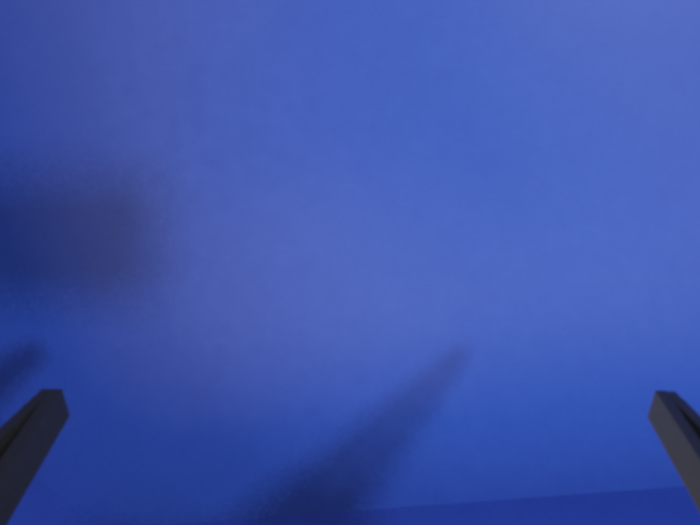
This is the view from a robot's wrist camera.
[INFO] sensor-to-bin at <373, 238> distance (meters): 0.145
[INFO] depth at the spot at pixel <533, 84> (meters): 0.126
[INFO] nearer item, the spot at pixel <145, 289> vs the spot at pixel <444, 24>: spot at pixel <444, 24>
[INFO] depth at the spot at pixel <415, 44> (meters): 0.124
